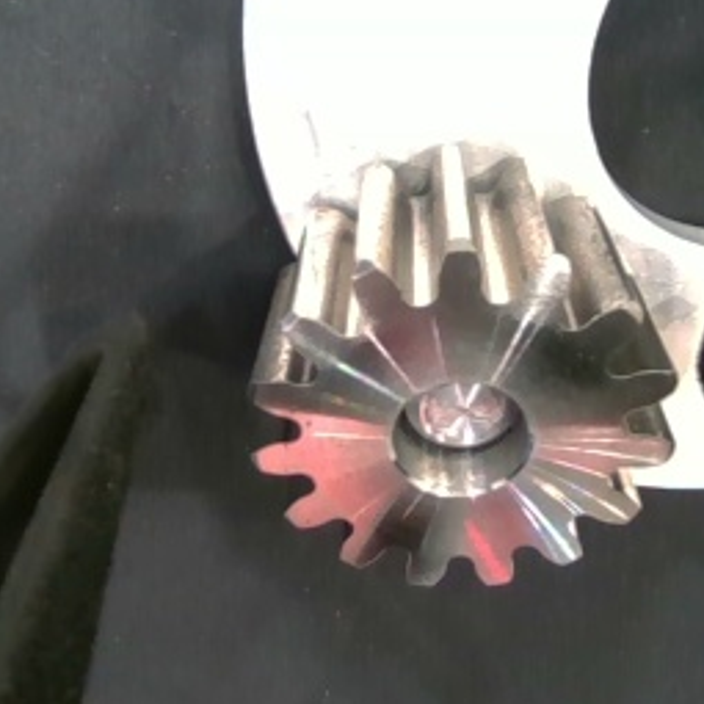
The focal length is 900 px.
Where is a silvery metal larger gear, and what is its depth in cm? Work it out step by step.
Location: (462, 360)
Edge pixels: (258, 365), (672, 365)
Apparent size = 672 - 258 = 414 px
True size: about 4.6 cm
Distance = focal length * true size / apparent size = 900 * 4.6 / 414 = 10.0 cm
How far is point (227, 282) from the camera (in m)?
0.139
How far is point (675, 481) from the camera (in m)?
0.149
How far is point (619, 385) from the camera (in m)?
0.098
